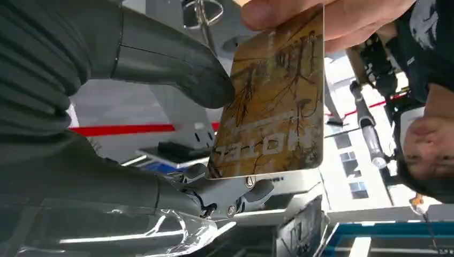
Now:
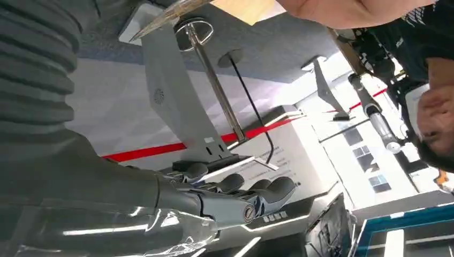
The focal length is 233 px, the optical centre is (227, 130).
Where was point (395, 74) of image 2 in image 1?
[396, 91]
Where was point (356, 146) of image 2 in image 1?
[344, 151]
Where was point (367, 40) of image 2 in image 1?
[376, 52]
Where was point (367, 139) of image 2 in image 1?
[355, 146]
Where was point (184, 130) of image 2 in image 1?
[175, 114]
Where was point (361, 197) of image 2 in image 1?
[338, 200]
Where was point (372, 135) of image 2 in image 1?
[361, 143]
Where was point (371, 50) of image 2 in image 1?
[378, 62]
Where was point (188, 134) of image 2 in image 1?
[178, 118]
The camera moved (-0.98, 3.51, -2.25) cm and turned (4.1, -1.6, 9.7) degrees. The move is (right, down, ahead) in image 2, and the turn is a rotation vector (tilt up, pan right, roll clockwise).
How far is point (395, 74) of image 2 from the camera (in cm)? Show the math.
Match in image 1: (396, 91)
Lens distortion: small
Corrected for the turn = (396, 91) rotated by (-4.1, 1.6, -9.7) degrees = (396, 79)
Shift in y = 79 − 74 = 5 px, too small to triangulate
Depth by eye ≈ 163.4 cm
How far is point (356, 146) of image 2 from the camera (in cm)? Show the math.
Match in image 1: (344, 151)
Lens distortion: small
Corrected for the turn = (344, 151) rotated by (-4.1, 1.6, -9.7) degrees = (356, 147)
Shift in y = 147 − 146 = 1 px, too small to triangulate
Depth by eye ≈ 544.8 cm
